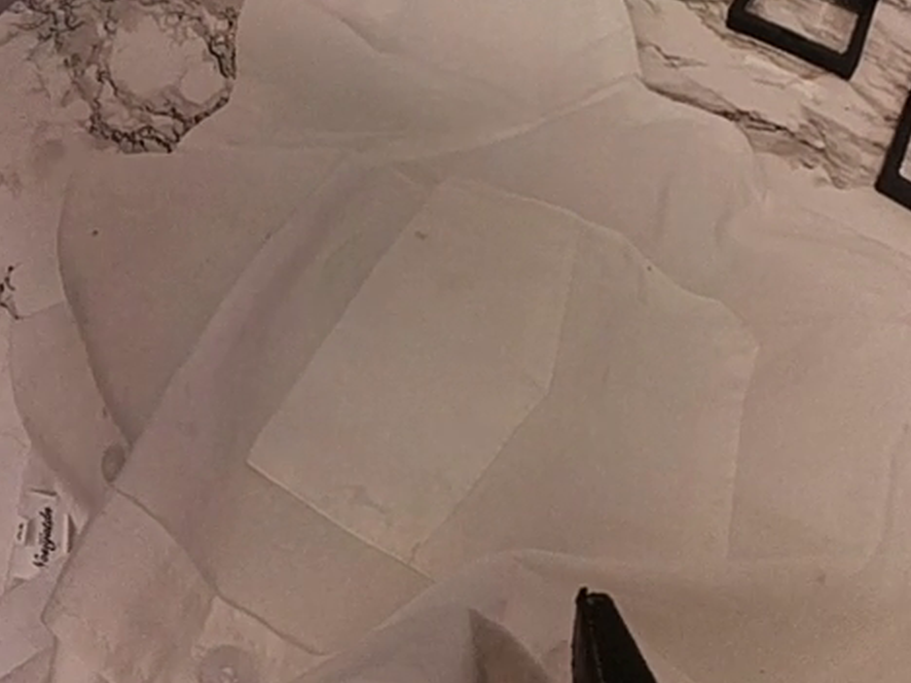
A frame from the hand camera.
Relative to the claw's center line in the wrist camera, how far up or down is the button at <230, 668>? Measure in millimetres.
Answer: 86 millimeters down
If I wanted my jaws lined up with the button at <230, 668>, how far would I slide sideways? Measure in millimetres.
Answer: 83 millimeters left
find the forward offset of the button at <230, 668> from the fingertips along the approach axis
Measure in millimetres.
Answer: roughly 40 millimeters
